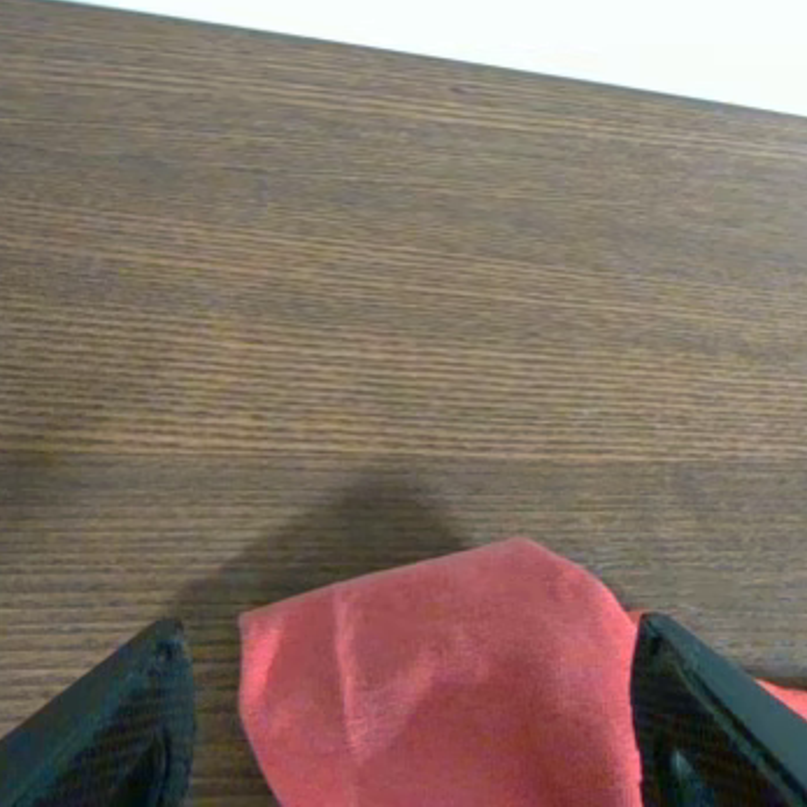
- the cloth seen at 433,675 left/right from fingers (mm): right by 4
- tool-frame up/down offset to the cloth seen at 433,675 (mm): down by 47
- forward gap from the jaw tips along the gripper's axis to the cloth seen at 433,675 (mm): 41
